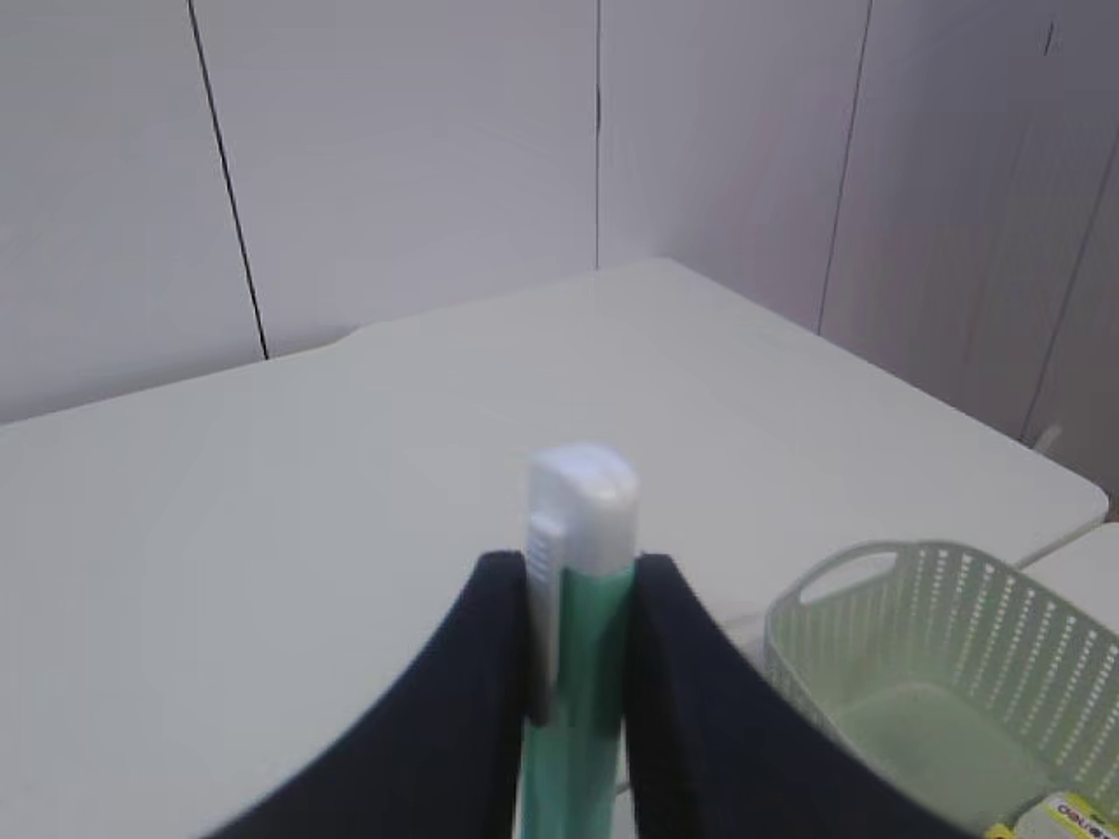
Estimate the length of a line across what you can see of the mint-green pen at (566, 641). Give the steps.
Real span ≈ 1.1 cm
Edge pixels: (534, 640), (625, 644)
Span in pixels = √((625 − 534)² + (644 − 640)²) = 91 px
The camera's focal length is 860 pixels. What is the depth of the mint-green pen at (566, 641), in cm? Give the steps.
Depth = focal length × real span ÷ span in pixels = 860 × 1.1 ÷ 91 = 10.4 cm
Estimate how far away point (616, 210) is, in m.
1.04
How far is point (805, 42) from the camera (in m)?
1.07
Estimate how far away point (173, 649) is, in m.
0.54
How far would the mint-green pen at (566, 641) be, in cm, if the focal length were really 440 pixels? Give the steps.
Depth = focal length × real span ÷ span in pixels = 440 × 1.1 ÷ 91 = 5.3 cm
